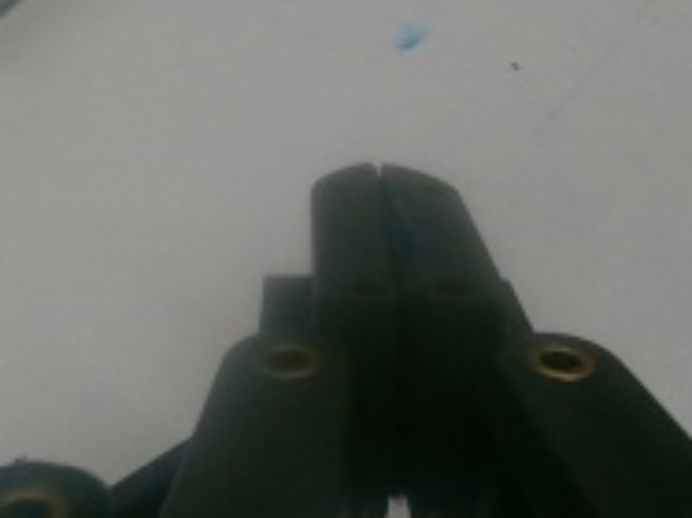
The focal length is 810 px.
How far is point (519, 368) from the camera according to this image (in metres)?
0.07

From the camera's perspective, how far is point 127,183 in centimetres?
18.5

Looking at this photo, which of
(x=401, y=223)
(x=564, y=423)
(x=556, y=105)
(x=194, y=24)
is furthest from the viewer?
(x=194, y=24)

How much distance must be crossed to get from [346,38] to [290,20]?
0.02 meters

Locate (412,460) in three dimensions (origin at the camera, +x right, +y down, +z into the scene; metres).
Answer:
(0.007, 0.020, 0.082)

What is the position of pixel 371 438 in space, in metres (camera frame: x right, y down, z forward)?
(0.002, 0.018, 0.081)

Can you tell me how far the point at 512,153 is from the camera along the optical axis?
190mm

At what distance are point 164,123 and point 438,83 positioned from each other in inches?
2.79

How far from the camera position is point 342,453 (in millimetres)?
63

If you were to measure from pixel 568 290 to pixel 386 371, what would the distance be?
93 millimetres

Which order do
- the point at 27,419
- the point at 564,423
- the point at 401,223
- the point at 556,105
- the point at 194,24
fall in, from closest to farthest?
the point at 564,423 → the point at 401,223 → the point at 27,419 → the point at 556,105 → the point at 194,24

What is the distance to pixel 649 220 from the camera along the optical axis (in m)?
0.18

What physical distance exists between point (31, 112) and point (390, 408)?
0.16m

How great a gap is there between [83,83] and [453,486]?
16.7 cm

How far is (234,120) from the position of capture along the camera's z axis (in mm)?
199

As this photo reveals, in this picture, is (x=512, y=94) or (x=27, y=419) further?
(x=512, y=94)

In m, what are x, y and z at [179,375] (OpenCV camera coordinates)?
(-0.031, 0.022, 0.152)

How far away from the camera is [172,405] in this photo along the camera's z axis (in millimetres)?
148

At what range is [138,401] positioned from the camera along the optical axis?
14.8 cm

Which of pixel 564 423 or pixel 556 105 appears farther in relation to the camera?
pixel 556 105

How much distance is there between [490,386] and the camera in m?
0.07

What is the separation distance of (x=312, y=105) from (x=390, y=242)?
11.8cm

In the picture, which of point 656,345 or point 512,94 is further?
point 512,94
